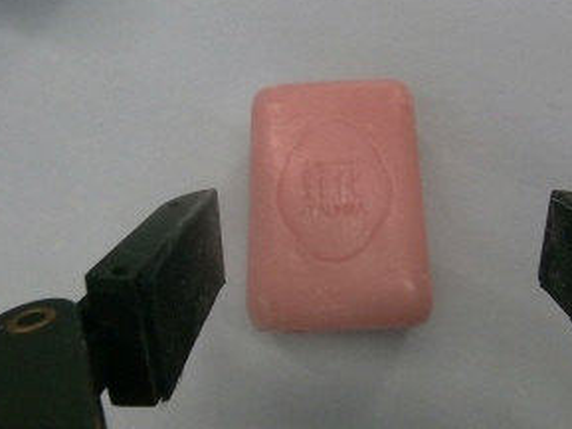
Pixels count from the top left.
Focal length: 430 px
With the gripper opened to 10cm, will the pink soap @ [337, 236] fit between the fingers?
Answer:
Yes.
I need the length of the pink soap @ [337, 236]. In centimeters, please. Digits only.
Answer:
7.3
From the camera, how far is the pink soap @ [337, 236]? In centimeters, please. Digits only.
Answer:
11.9
